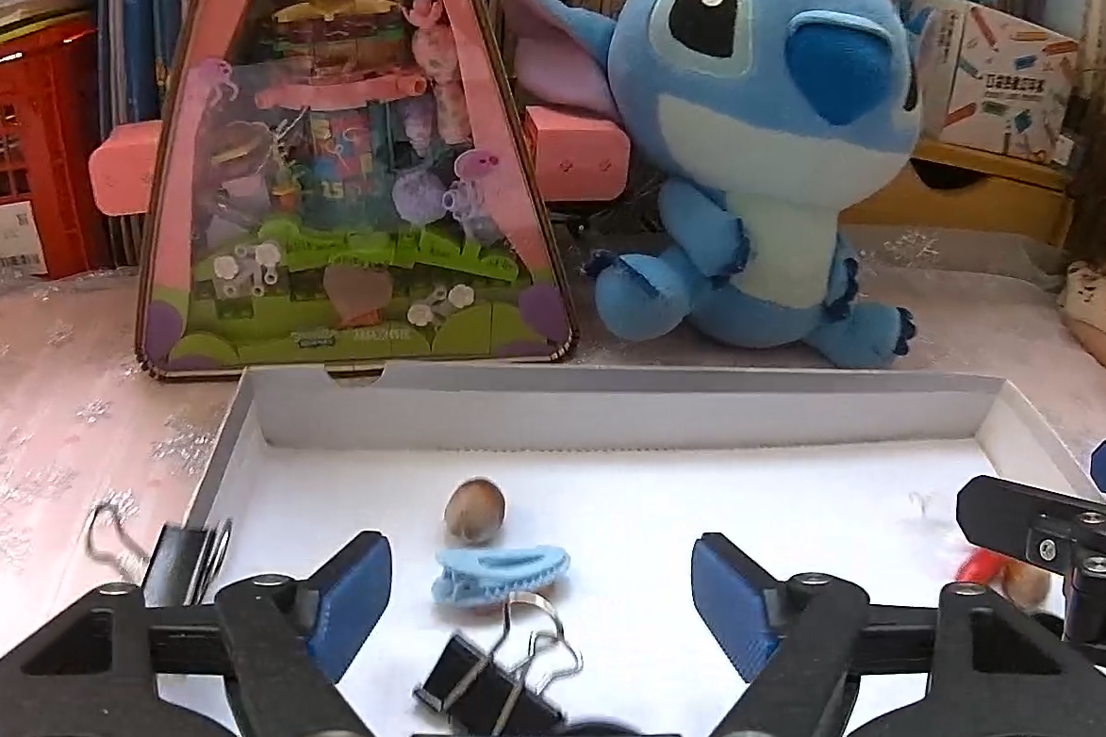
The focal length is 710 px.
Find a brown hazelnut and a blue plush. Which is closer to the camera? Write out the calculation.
Brown hazelnut: at (476, 513), depth ≈ 20.5 cm
Blue plush: at (759, 140), depth ≈ 25.0 cm
Comparison: 20.5 < 25.0
Closer: brown hazelnut
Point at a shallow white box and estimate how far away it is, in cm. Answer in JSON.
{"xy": [608, 400], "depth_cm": 23.7}
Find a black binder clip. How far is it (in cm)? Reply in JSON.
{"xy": [184, 560], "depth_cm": 14.9}
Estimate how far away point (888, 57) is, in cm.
23.1
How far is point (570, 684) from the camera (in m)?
0.174
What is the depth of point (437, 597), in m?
0.187
